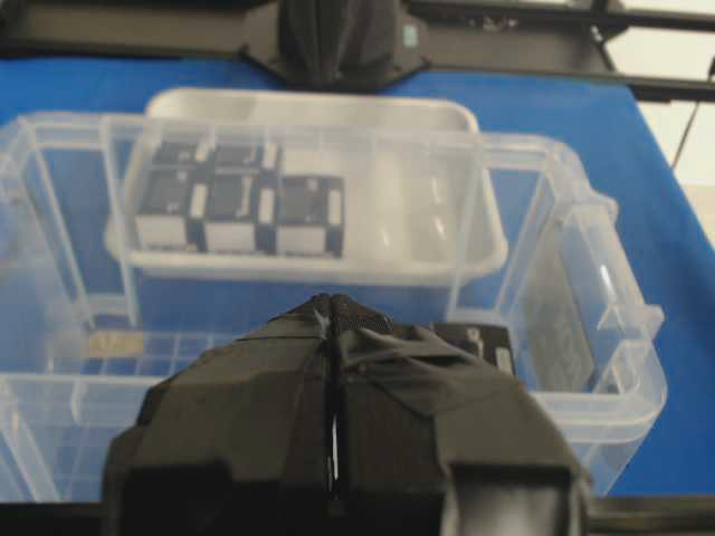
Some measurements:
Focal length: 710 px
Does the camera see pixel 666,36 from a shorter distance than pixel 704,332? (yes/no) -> no
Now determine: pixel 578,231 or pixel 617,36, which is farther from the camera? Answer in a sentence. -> In this photo, of pixel 578,231 and pixel 617,36, the more distant one is pixel 617,36.
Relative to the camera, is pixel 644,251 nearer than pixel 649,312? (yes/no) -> no
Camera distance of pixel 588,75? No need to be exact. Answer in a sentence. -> Pixel 588,75 appears at a camera distance of 32 inches.
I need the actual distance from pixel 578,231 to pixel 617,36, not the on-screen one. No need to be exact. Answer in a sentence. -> Pixel 578,231 and pixel 617,36 sit about 27 inches from each other.
